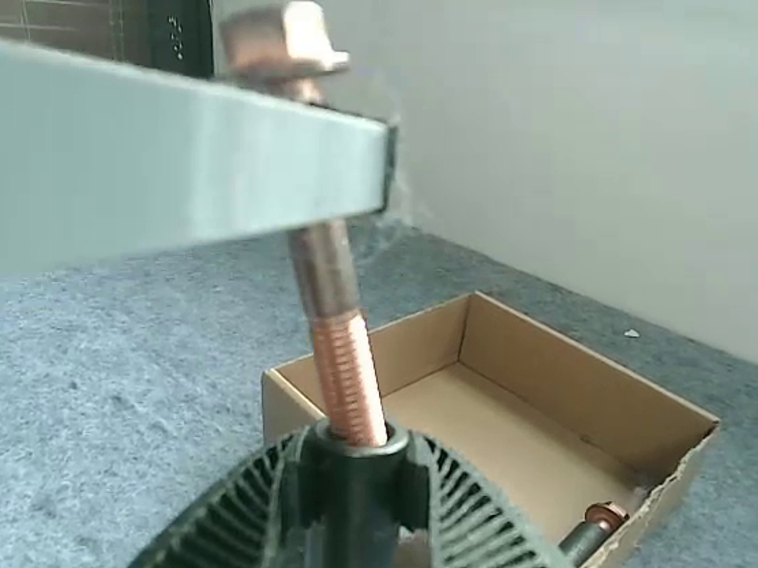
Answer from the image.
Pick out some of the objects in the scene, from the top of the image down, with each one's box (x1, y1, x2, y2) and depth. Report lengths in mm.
copper bolt: [221, 1, 387, 447]; 90 mm
copper bolt: [585, 501, 628, 534]; 272 mm

